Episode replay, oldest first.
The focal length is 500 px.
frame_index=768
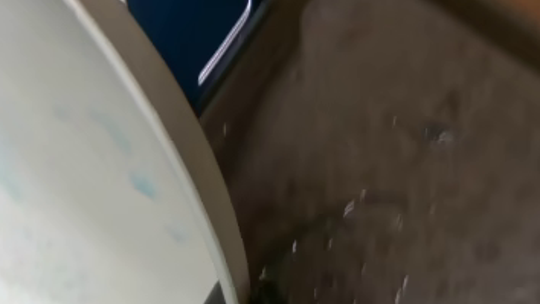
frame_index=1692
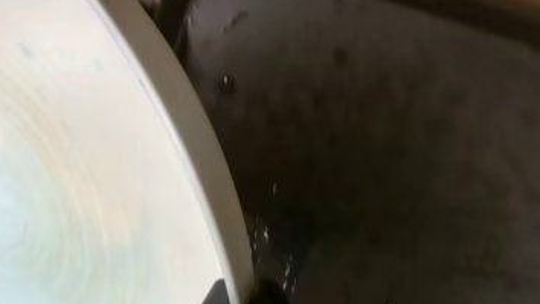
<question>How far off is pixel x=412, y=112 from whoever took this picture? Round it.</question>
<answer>9 in</answer>
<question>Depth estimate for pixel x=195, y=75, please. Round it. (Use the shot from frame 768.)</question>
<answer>9 in</answer>
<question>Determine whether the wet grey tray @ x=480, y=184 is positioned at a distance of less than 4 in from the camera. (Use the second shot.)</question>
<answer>no</answer>
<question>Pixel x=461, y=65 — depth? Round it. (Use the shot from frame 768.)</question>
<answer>9 in</answer>
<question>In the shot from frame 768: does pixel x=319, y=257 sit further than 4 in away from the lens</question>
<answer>yes</answer>
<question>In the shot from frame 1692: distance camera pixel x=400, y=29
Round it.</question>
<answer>9 in</answer>
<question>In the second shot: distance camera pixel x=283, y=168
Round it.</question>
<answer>10 in</answer>
